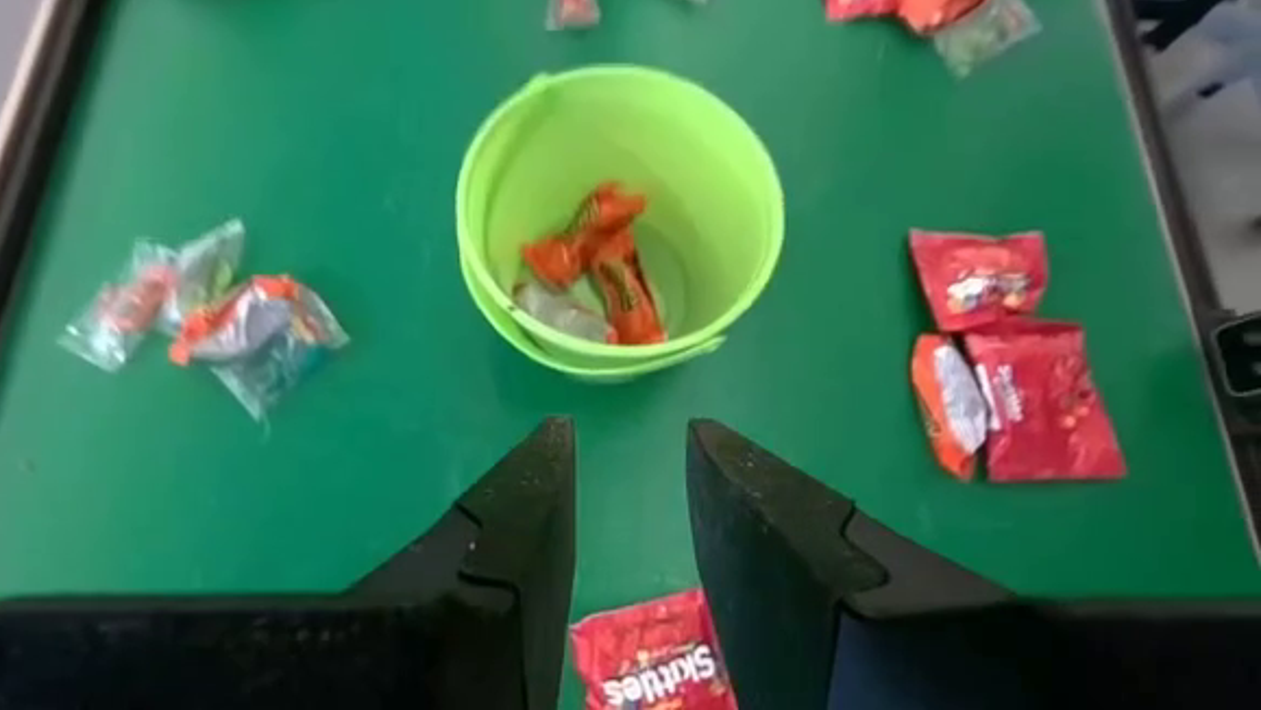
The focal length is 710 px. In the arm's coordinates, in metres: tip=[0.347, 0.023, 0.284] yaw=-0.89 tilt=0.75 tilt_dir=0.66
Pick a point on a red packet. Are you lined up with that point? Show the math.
Red packet: pixel (1050, 423)
Going straight down, the gripper lands at: (582, 570)
Offset right in the image: about 0.265 m
Offset up in the image: about 0.078 m
Image right, in the arm's axes = (cos(yaw), sin(yaw)) = (cos(-0.89), sin(-0.89)) = (0.629, -0.777)
Image up, in the arm's axes = (-sin(yaw), cos(yaw)) = (0.777, 0.629)
Move = offset right * image right + offset up * image up = 0.265 * (0.629, -0.777) + 0.078 * (0.777, 0.629) = (0.227, -0.157) m
Goal = tip + move = (0.347, 0.023) + (0.227, -0.157) = (0.574, -0.134) m
Distance to move = sqrt(0.227^2 + (-0.157)^2) = 0.276 m
Lined up (within 0.02 m)? 0.276 >= 0.02, so no
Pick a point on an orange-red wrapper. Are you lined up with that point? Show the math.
Orange-red wrapper: pixel (556, 255)
Going straight down, the gripper lands at: (582, 570)
Offset right in the image: about -0.014 m
Offset up in the image: about 0.171 m
Image right, in the arm's axes = (cos(yaw), sin(yaw)) = (cos(-0.89), sin(-0.89)) = (0.629, -0.777)
Image up, in the arm's axes = (-sin(yaw), cos(yaw)) = (0.777, 0.629)
Move = offset right * image right + offset up * image up = -0.014 * (0.629, -0.777) + 0.171 * (0.777, 0.629) = (0.124, 0.118) m
Goal = tip + move = (0.347, 0.023) + (0.124, 0.118) = (0.471, 0.141) m
Distance to move = sqrt(0.124^2 + 0.118^2) = 0.171 m
Lined up (within 0.02 m)? 0.171 >= 0.02, so no
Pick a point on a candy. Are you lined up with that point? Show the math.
Candy: pixel (983, 273)
Going straight down, the gripper lands at: (582, 570)
Offset right in the image: about 0.239 m
Offset up in the image: about 0.166 m
Image right, in the arm's axes = (cos(yaw), sin(yaw)) = (cos(-0.89), sin(-0.89)) = (0.629, -0.777)
Image up, in the arm's axes = (-sin(yaw), cos(yaw)) = (0.777, 0.629)
Move = offset right * image right + offset up * image up = 0.239 * (0.629, -0.777) + 0.166 * (0.777, 0.629) = (0.279, -0.081) m
Goal = tip + move = (0.347, 0.023) + (0.279, -0.081) = (0.626, -0.058) m
Distance to move = sqrt(0.279^2 + (-0.081)^2) = 0.291 m
Lined up (within 0.02 m)? 0.291 >= 0.02, so no
